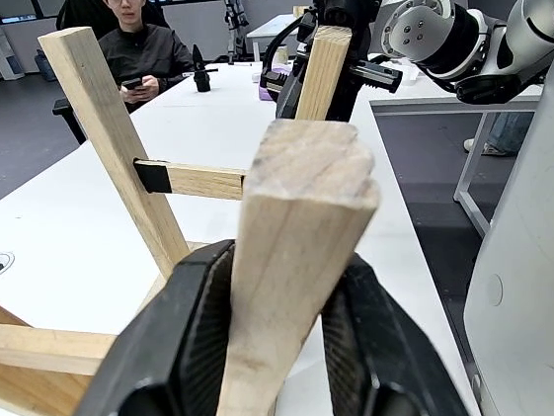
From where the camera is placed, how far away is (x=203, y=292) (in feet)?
0.22

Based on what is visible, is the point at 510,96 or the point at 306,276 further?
the point at 510,96

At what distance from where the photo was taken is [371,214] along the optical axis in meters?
0.06

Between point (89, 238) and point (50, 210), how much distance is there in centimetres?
12.1

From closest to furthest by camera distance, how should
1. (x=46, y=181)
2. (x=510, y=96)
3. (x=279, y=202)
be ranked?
(x=279, y=202) → (x=510, y=96) → (x=46, y=181)

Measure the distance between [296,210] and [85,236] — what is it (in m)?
0.46

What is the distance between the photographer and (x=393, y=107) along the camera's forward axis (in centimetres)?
85.9

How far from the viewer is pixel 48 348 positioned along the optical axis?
138 millimetres

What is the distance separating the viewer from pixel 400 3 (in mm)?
297

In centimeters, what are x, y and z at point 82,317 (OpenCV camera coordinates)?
(-20.3, 11.5, 30.8)

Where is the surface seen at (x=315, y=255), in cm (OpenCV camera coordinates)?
(0.9, 1.1, 6.6)

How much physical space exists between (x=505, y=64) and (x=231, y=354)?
1.306ft

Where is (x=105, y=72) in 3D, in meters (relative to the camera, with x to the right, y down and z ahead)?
(-0.090, -0.071, 0.167)

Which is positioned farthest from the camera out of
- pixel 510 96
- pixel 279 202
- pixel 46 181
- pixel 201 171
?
pixel 46 181

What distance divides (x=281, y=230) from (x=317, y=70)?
17.8 cm

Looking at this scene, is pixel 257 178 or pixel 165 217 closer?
pixel 257 178

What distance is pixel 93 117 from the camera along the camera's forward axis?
16.5cm

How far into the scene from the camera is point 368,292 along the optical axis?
0.216 ft

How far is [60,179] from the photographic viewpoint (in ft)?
1.87

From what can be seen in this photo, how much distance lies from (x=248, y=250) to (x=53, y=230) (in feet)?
1.60

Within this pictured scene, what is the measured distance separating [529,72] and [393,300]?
38.3cm

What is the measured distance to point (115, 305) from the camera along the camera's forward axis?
12.57 inches

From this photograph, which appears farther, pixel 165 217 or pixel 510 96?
pixel 510 96
